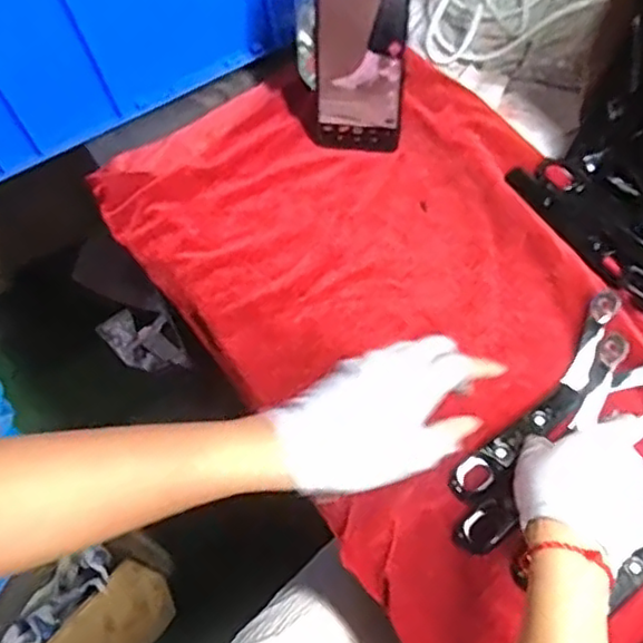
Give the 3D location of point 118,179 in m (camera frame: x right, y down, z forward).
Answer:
(-0.177, -0.123, 0.649)

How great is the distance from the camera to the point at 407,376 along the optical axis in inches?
16.95

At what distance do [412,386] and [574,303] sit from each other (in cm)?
22.2

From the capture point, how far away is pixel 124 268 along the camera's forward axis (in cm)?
129.9

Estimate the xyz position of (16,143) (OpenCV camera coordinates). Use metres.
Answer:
(-0.267, -0.155, 0.655)

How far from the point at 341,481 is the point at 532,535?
0.114 m

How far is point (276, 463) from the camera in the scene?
0.398m

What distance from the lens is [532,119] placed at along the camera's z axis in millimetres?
684

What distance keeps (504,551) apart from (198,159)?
0.431 metres

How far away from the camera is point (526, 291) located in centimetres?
58.8

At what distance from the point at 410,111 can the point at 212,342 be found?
11.45 inches

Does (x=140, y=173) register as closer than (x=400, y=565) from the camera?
No

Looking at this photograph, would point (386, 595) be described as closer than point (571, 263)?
Yes

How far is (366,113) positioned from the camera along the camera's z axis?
64.8 cm

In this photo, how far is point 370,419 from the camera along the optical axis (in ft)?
1.365

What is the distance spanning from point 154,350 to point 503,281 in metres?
0.760

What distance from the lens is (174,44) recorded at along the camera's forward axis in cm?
68.5

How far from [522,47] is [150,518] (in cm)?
57.9

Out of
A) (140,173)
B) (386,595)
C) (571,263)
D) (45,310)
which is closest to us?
(386,595)

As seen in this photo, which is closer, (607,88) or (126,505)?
(126,505)

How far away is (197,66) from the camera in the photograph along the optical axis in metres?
0.705

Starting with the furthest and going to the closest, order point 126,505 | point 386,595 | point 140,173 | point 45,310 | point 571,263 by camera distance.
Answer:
point 45,310, point 140,173, point 571,263, point 386,595, point 126,505

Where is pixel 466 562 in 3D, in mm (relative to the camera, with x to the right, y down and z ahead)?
(103, 170, 485)
